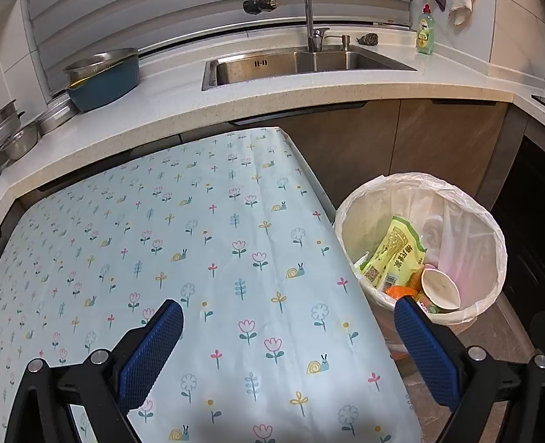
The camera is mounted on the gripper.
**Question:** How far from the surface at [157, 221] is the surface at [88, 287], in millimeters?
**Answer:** 135 millimeters.

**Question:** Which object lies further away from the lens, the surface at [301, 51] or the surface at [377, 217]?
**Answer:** The surface at [301, 51].

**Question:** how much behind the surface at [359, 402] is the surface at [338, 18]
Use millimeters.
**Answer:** 692 millimeters.

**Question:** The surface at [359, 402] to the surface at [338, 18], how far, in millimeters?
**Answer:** 1228 millimeters.

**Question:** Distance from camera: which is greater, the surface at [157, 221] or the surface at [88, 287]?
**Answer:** The surface at [157, 221].

